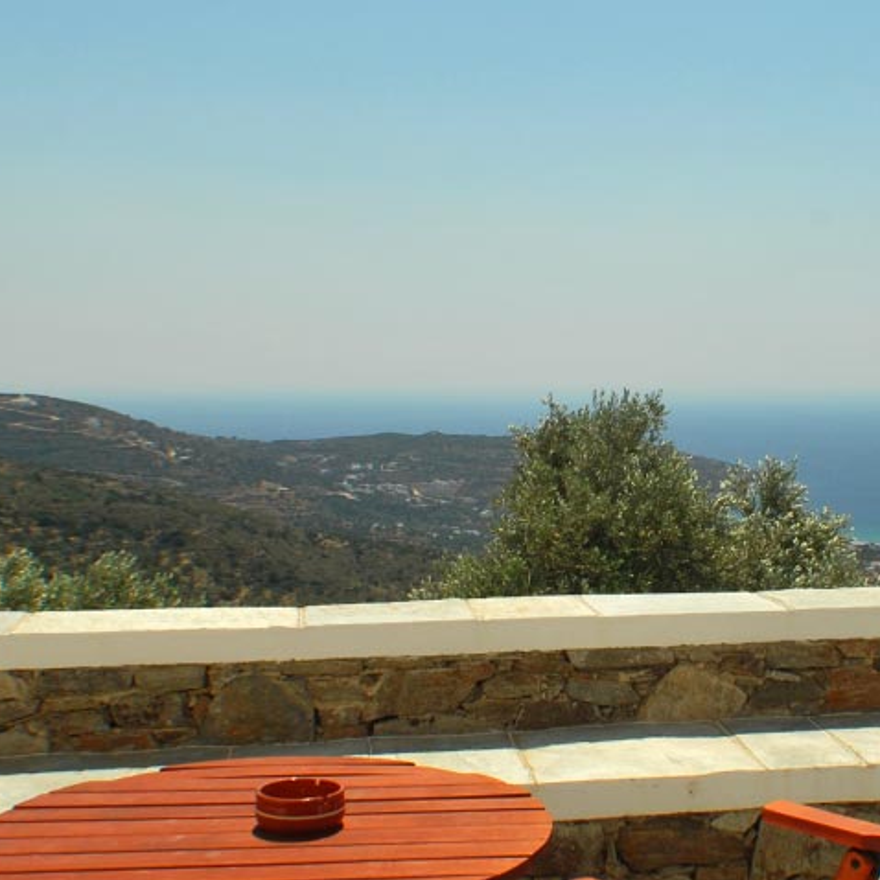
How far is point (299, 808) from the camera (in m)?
1.919
